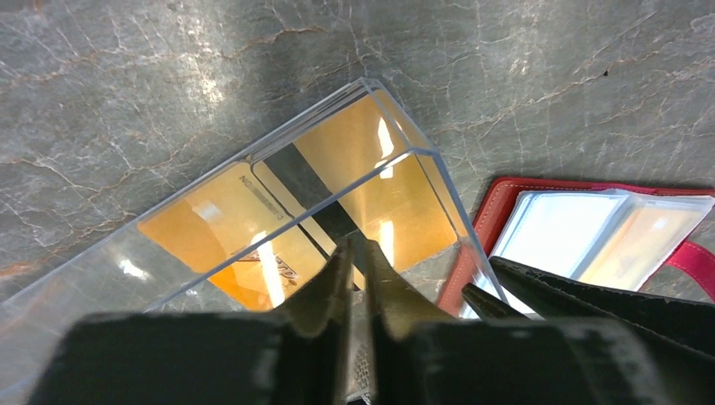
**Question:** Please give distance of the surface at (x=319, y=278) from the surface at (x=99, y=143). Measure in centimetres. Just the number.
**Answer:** 9.8

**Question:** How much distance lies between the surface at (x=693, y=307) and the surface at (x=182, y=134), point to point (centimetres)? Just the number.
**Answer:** 16.3

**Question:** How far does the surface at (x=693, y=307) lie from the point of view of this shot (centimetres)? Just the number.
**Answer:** 8.7

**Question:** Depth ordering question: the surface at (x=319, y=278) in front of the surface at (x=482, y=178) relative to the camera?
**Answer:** yes

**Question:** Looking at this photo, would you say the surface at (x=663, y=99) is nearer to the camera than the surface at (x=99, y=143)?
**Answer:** no

